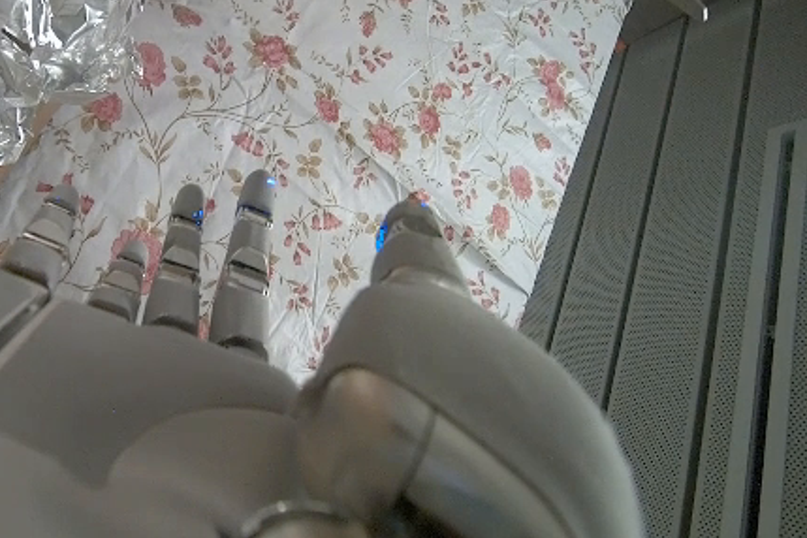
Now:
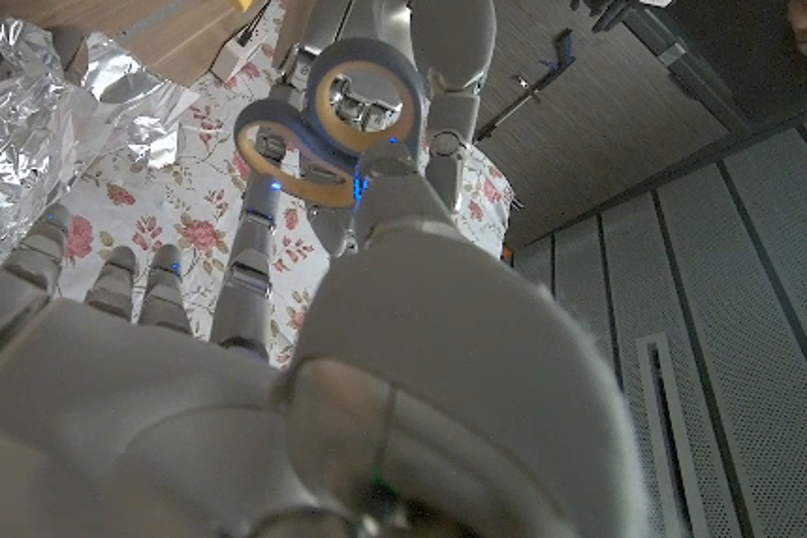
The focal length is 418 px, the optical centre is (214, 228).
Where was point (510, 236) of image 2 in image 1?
[631, 22]
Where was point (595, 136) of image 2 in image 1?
out of view
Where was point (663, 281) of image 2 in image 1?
out of view
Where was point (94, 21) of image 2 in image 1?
out of view
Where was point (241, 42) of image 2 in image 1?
out of view
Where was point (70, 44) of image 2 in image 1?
out of view
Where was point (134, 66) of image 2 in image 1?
out of view
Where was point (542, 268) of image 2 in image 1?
[664, 60]
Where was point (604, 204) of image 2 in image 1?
out of view
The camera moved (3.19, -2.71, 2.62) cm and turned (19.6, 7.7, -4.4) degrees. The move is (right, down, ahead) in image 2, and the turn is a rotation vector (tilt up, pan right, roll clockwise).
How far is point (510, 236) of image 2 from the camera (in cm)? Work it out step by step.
Same point in image 1: (631, 22)
Lens distortion: small, but non-square pixels can throw off triangulation
Estimated depth ≈ 215.4 cm
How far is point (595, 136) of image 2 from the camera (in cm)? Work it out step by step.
Same point in image 1: out of view, so can't triangulate
Estimated depth ≈ 177.6 cm
